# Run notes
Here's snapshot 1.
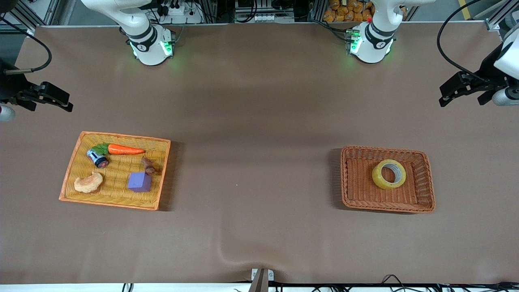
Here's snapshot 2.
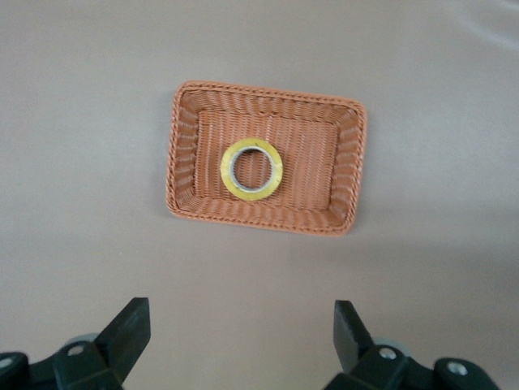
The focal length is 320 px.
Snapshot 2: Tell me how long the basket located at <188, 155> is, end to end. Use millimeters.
344 mm.
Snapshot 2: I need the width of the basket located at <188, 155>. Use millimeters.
245 mm.
